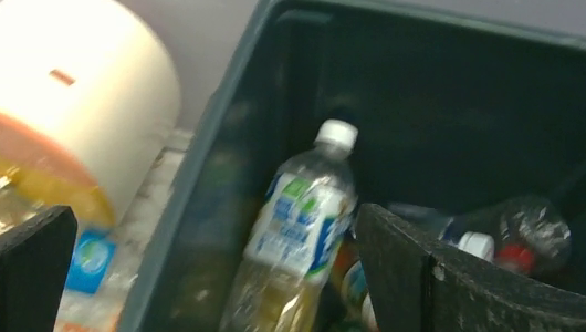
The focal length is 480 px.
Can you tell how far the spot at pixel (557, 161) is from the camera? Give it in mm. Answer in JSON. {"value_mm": 395}
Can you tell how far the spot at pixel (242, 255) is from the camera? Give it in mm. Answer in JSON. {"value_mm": 375}
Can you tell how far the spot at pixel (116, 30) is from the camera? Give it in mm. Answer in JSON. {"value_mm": 452}
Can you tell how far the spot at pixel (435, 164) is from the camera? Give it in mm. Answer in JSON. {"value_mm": 436}
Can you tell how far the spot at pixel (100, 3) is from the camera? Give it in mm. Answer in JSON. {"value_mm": 455}
